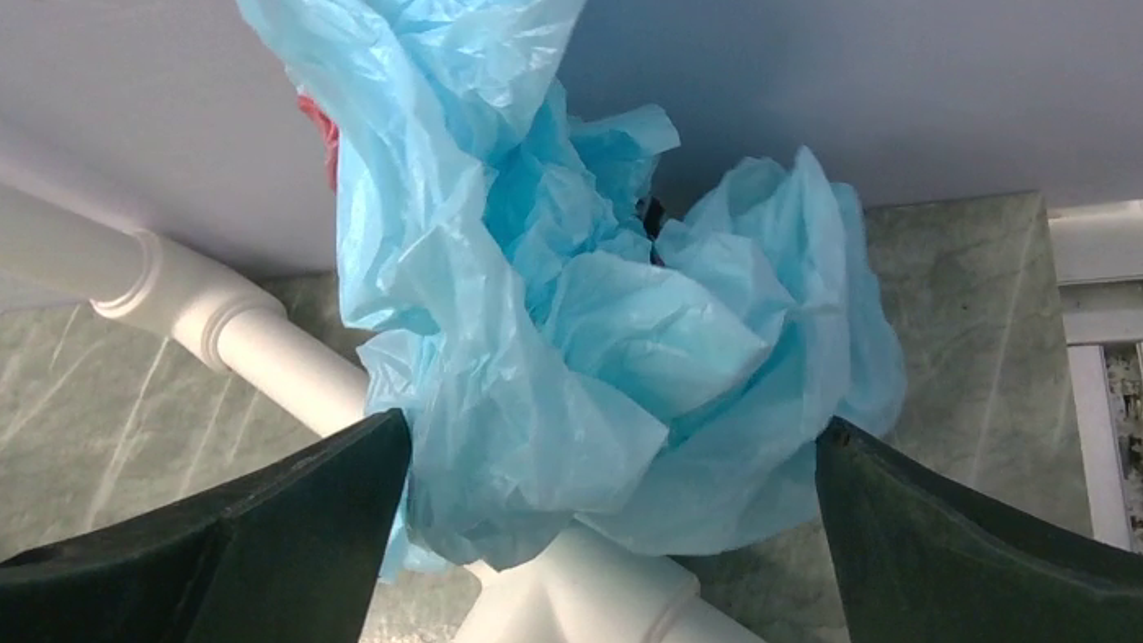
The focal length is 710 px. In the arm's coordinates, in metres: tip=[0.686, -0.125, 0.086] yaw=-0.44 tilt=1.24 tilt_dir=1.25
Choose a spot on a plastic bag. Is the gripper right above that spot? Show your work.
Plastic bag: at (618, 385)
Spot straight below the gripper: (606, 431)
Error right in the image: about 0.013 m
Error up in the image: about 0.001 m
Image right, in the arm's axes = (cos(yaw), sin(yaw)) = (cos(-0.44), sin(-0.44)) = (0.905, -0.426)
Image up, in the arm's axes = (-sin(yaw), cos(yaw)) = (0.426, 0.905)
Move = error right * image right + error up * image up = 0.013 * (0.905, -0.426) + 0.001 * (0.426, 0.905) = (0.012, -0.005) m
Goal = tip + move = (0.686, -0.125) + (0.012, -0.005) = (0.698, -0.130) m
Length of the move = sqrt(0.012^2 + (-0.005)^2) = 0.013 m
Lined up (within 0.02 m)? 0.013 < 0.02, so yes
